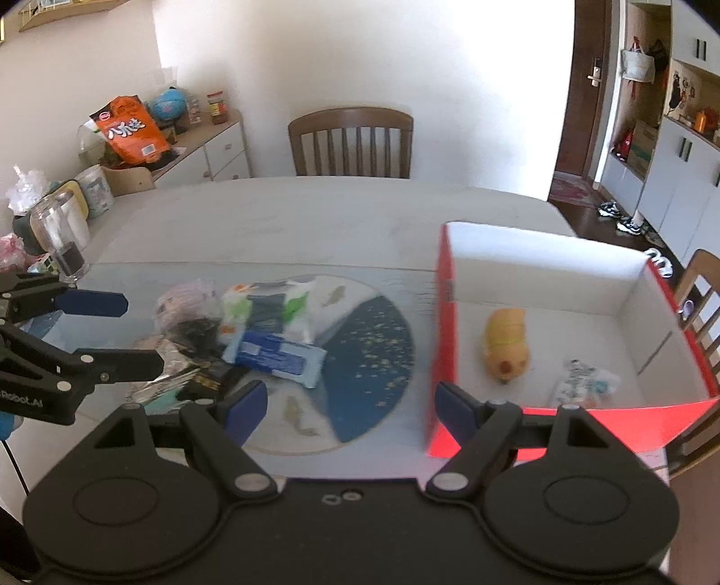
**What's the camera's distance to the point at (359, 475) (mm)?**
About 264 millimeters.

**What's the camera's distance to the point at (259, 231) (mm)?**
About 543 millimeters.

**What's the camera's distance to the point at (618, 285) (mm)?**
About 329 millimeters.

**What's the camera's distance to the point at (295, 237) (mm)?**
About 520 millimeters.

